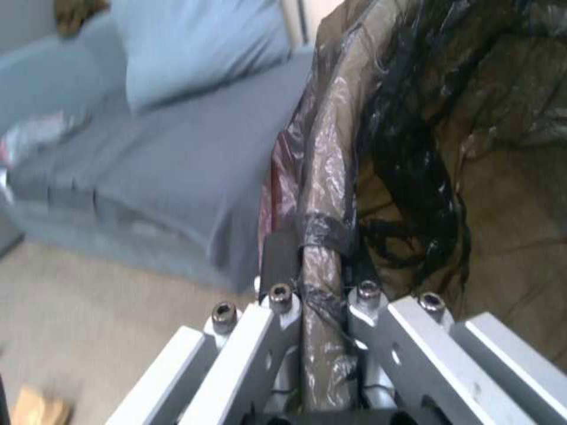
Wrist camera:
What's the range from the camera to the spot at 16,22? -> 1411 mm.
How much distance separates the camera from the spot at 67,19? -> 1464 mm.
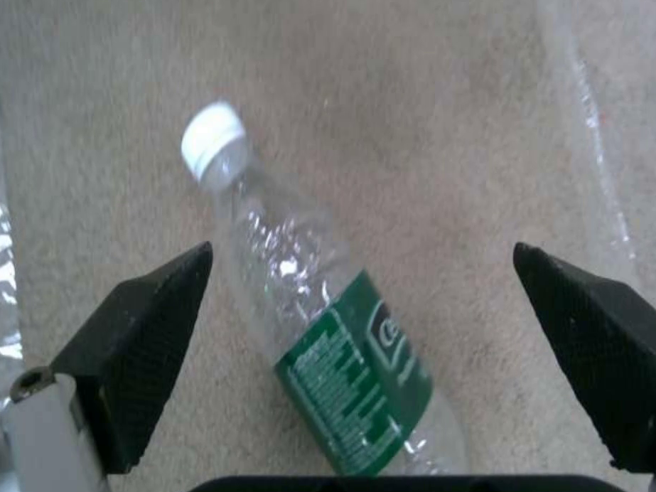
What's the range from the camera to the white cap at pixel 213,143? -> 185 mm.
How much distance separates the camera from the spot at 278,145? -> 208 mm.
